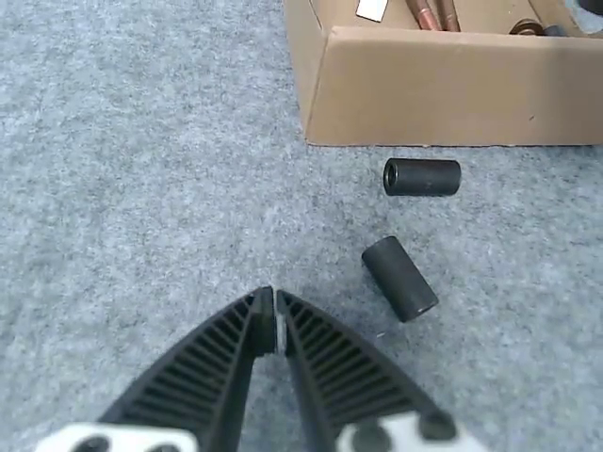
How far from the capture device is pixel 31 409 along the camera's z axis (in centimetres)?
15.0

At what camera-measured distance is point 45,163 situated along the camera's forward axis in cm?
19.6

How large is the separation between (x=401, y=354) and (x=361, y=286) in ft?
0.11

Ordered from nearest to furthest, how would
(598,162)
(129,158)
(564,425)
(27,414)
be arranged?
(27,414) → (564,425) → (129,158) → (598,162)

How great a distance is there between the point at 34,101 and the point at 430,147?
0.21 meters

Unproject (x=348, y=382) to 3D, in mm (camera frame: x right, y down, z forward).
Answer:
(10, 31, 85)

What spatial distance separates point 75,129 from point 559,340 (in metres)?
0.25

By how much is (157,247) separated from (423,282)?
115 mm

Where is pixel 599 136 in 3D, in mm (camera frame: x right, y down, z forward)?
(171, -51, 242)

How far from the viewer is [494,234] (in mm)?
213

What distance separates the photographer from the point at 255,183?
0.683 feet

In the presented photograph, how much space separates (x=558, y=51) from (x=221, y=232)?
0.17 metres

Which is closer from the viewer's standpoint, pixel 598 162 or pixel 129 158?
pixel 129 158

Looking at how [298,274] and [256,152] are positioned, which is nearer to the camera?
[298,274]

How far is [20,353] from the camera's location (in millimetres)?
158

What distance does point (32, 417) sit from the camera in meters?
0.15

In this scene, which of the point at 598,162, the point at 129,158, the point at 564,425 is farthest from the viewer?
the point at 598,162

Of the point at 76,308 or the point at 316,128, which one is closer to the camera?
the point at 76,308

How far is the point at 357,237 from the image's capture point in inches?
7.92

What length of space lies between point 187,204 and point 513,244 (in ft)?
0.52

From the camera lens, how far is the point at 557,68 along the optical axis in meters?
0.19

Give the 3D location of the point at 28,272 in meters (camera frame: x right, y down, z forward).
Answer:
(-0.109, 0.019, 0.172)

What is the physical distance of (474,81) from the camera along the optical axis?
19.4 centimetres
